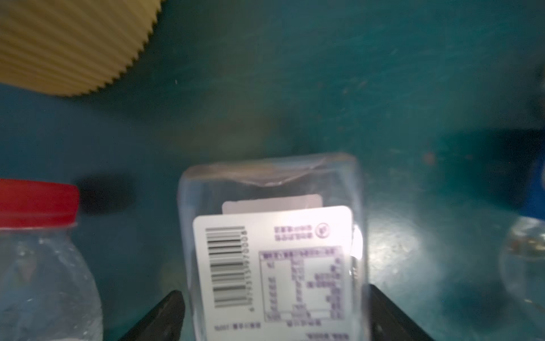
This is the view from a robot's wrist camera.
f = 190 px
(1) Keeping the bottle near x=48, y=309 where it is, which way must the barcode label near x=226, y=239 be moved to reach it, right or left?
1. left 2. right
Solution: 1
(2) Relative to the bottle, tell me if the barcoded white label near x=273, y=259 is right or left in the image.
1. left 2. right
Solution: 2
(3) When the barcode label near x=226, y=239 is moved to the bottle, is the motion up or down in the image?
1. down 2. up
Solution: 1
